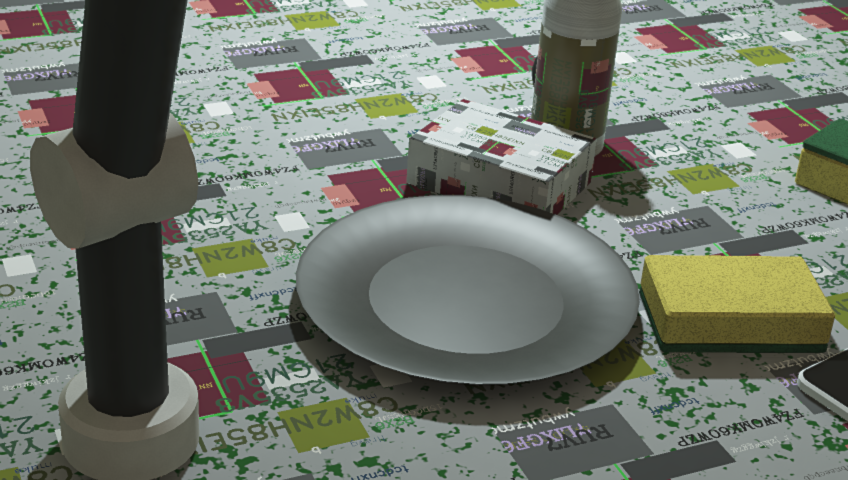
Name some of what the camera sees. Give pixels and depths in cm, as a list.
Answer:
- sponge (735, 304): 85.2 cm

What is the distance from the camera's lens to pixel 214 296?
879 millimetres

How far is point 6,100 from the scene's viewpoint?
1.096 m

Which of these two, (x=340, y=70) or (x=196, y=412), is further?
(x=340, y=70)

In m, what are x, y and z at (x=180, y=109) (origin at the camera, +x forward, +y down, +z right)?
(1.100, -0.102, -0.191)

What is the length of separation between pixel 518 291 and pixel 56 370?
0.290 meters

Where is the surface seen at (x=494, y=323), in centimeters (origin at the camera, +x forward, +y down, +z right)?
(86.4, 5.1, 4.3)

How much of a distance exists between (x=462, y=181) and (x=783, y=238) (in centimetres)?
22.8

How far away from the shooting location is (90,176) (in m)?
0.634

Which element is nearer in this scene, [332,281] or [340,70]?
[332,281]

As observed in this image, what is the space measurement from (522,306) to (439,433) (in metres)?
0.135

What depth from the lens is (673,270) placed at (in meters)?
0.881

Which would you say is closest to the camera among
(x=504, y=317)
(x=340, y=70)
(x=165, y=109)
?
(x=165, y=109)

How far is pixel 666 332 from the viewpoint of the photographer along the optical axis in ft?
2.778

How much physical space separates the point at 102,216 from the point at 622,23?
2.516ft

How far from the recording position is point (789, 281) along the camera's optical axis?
2.880 ft

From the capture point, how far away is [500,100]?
3.765 ft

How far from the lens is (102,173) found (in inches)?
25.09
